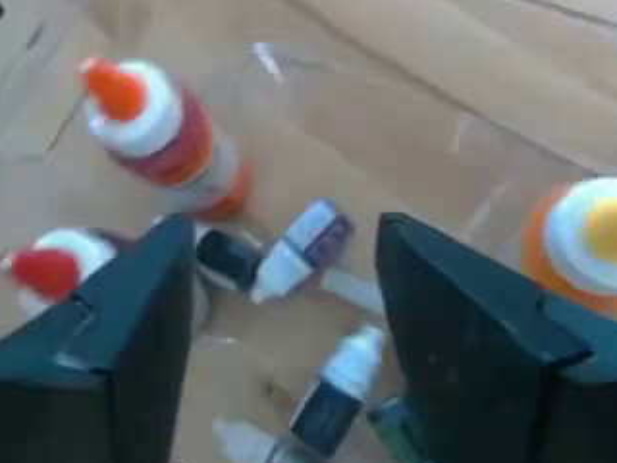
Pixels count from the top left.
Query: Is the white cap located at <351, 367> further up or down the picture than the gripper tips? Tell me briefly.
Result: In the picture, the white cap located at <351, 367> appears further down.
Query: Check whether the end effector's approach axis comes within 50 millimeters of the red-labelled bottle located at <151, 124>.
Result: Yep
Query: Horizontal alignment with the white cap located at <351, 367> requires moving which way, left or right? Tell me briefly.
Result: That's right.
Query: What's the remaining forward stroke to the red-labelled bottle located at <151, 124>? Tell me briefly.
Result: About 86 millimeters along the axis.
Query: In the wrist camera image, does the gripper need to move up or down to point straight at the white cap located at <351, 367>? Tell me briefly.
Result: Down, in its own frame.
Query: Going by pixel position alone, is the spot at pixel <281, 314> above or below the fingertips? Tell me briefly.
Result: In the image, the spot at pixel <281, 314> is below the fingertips.
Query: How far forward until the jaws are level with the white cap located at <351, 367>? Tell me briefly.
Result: Around 91 millimeters forward.
